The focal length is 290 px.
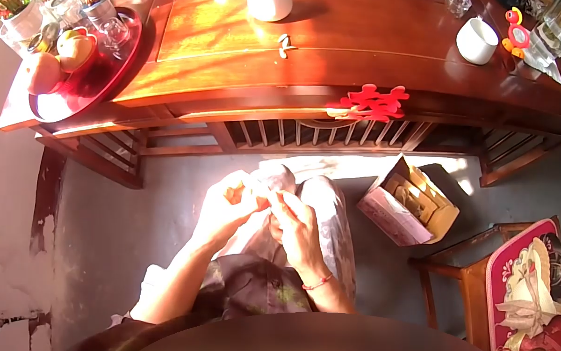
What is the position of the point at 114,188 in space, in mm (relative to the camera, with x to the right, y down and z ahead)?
(-748, 56, 1143)

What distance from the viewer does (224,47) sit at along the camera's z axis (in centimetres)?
48.0

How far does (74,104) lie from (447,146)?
143.5 centimetres

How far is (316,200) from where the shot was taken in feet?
2.097

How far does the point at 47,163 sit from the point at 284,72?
124.8 centimetres

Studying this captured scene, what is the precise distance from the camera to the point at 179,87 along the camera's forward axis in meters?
0.461

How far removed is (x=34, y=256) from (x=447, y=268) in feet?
5.309

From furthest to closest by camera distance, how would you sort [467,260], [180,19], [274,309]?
[467,260]
[180,19]
[274,309]

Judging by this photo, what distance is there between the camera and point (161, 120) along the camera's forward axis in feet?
1.880

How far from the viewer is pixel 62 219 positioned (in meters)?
1.090

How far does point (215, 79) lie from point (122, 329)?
401mm

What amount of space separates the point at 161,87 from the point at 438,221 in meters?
0.896

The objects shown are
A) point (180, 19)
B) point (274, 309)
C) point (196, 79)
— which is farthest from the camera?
point (180, 19)

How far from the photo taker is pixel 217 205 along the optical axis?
0.387m

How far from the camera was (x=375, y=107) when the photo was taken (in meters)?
0.537

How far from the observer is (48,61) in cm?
38.4

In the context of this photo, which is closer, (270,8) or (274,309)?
(274,309)

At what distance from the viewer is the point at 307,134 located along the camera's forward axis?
3.438 feet

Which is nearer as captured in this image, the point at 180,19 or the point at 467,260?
the point at 180,19

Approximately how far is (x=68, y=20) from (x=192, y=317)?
72.4 cm

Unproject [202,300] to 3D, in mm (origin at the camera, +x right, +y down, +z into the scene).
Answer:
(-120, 198, 413)

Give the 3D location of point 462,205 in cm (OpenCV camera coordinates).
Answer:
(84.2, 12.4, 111.9)

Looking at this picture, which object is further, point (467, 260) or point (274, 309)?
point (467, 260)
